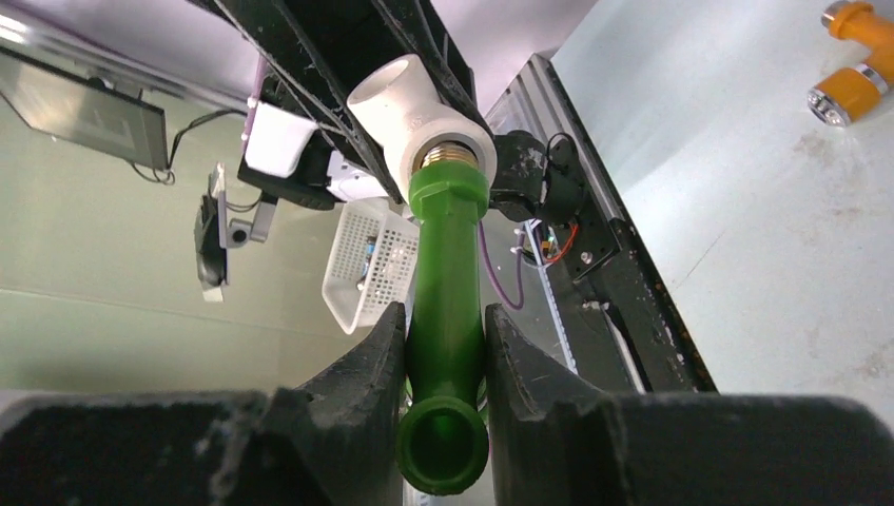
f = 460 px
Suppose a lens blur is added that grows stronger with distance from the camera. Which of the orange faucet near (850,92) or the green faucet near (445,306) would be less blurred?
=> The green faucet.
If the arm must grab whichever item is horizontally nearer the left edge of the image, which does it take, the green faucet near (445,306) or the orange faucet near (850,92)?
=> The green faucet.
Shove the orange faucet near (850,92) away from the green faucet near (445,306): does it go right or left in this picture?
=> Right.
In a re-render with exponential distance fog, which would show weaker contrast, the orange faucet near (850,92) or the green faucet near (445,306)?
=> The orange faucet.
